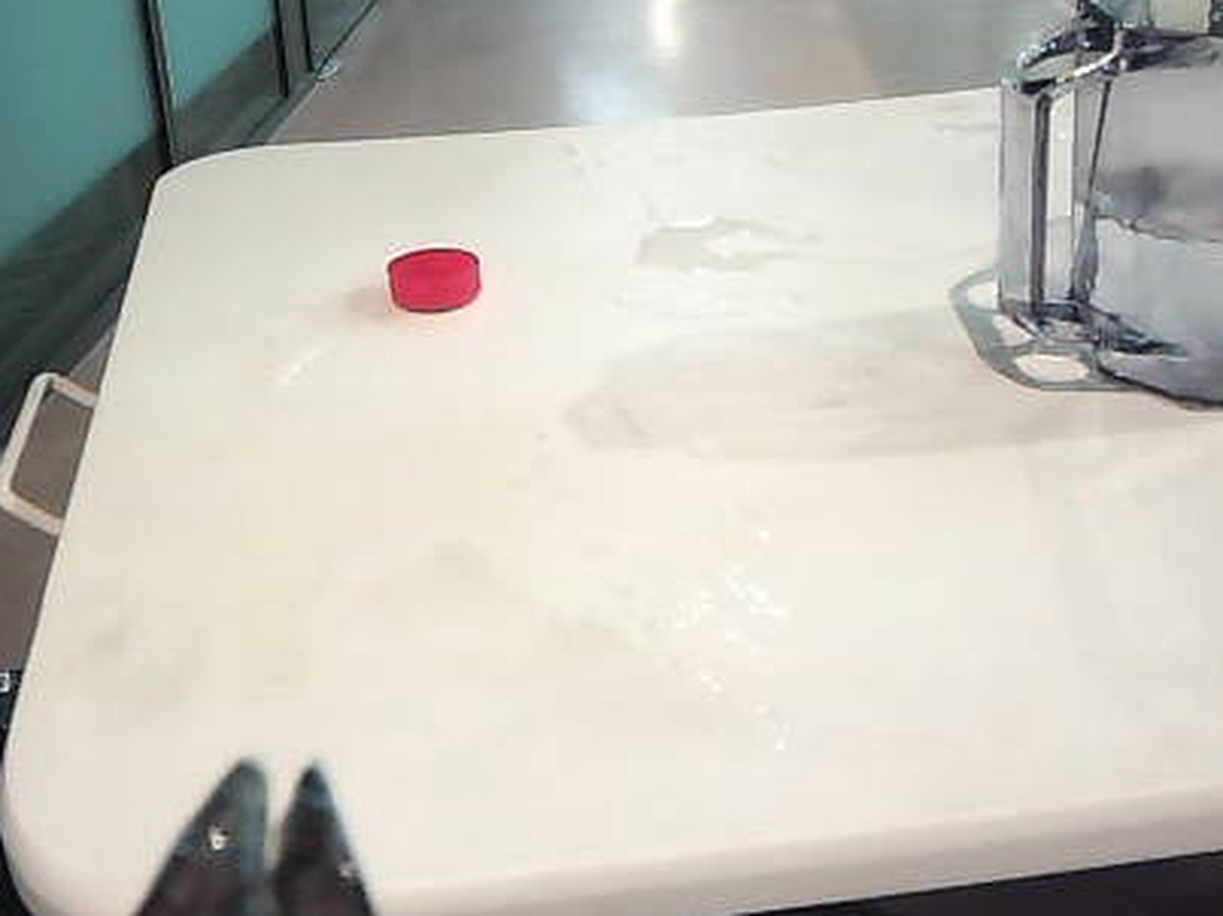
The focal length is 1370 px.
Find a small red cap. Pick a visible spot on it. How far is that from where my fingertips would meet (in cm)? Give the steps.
Where the fingertips would meet: at (276, 819), depth ≈ 9.5 cm
Small red cap: at (435, 280), depth ≈ 47.7 cm
Forward = object depth - fingertip depth = 47.7 - 9.5 = 38.2 cm
Right of the fingertips ≈ 1.8 cm
Down from the fingertips ≈ -3.3 cm
Total distance = √(forward² + right² + down²) = √(38.2² + 1.8² + (-3.3)²) = 38.4 cm
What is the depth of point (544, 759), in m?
0.272
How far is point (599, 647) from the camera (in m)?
0.302
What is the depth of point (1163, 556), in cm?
31.7
